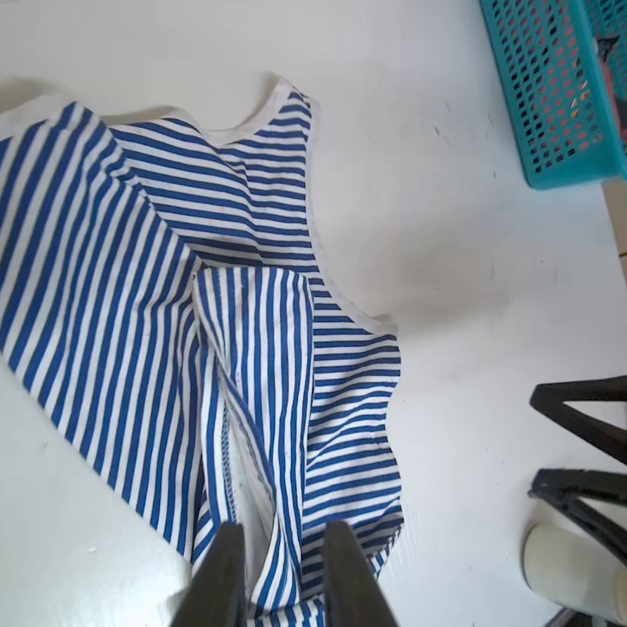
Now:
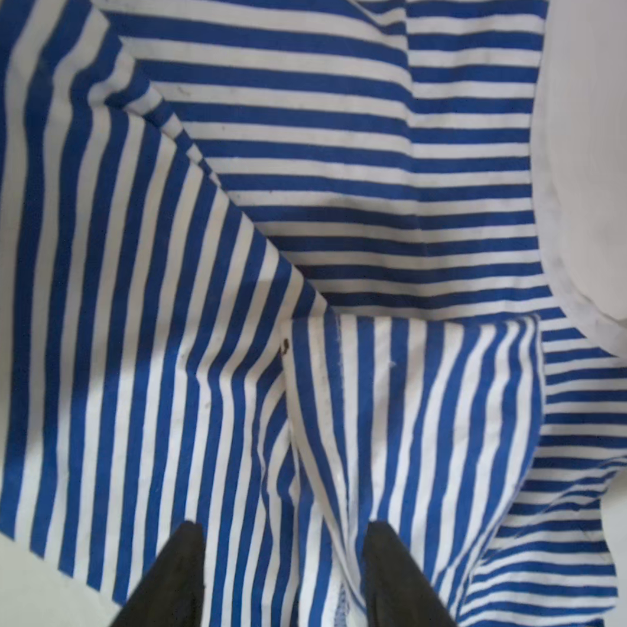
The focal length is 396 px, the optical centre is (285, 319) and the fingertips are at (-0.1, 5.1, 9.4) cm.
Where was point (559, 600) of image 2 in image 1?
[369, 487]
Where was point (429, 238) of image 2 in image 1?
[264, 260]
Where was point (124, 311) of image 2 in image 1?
[110, 269]
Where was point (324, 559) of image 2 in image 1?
[214, 398]
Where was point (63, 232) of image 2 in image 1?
[84, 232]
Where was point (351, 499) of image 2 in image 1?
[227, 356]
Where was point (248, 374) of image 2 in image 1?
[174, 305]
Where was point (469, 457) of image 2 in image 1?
[282, 335]
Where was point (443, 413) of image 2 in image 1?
[267, 311]
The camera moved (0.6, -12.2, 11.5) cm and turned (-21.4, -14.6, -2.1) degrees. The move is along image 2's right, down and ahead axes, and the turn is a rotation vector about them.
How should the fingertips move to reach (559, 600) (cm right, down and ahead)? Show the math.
In image 1: (369, 487)
Lens distortion: small
With the camera's turn undone = (369, 487) rotated by (21.4, 14.6, 2.1) degrees = (468, 341)
Disparity in y = 341 - 600 = -259 px
Pixels from centre = 341 - 319 = 22 px
Depth = (focal length · move down - pixels from centre · move ahead) / disparity = (396 · (-12.2) - 22 · 11.5) / (-259) = (-4831.2 - 253) / (-259) = -5084.2 / (-259) = 19.6 cm
Right of the camera ≈ 13.6 cm
Down from the camera ≈ 13.1 cm
Offset = (right, down, depth) - fingertips = (13.6, 13.1, 19.6) - (-0.1, 5.1, 9.4) = (13.7, 8.0, 10.2) cm
Is that point where the fingertips would close? no
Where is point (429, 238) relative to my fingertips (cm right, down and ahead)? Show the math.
In image 1: (264, 260)
Lens distortion: small
With the camera's turn undone = (264, 260) rotated by (21.4, 14.6, 2.1) degrees = (377, 89)
Disparity in y = 89 - 238 = -149 px
Pixels from centre = 89 - 319 = -230 px
Depth = (focal length · move down - pixels from centre · move ahead) / disparity = (396 · (-12.2) - (-230) · 11.5) / (-149) = (-4831.2 - (-2645)) / (-149) = -2186.2 / (-149) = 14.7 cm
Right of the camera ≈ 5.4 cm
Down from the camera ≈ -2.8 cm
Offset = (right, down, depth) - fingertips = (5.4, -2.8, 14.7) - (-0.1, 5.1, 9.4) = (5.5, -7.9, 5.3) cm
Is that point where the fingertips would close? no
